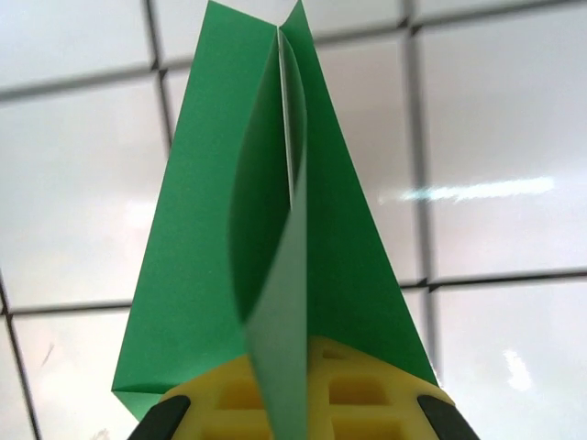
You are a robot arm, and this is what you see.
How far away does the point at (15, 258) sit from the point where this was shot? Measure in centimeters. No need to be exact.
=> Roughly 17 cm
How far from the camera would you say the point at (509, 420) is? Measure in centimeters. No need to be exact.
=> Roughly 15 cm
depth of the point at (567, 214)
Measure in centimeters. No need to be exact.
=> Roughly 14 cm
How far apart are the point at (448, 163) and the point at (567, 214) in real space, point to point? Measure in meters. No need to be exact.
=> Roughly 0.05 m
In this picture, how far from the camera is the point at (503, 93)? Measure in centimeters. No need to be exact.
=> Roughly 13 cm
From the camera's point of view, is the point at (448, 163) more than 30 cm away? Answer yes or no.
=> No
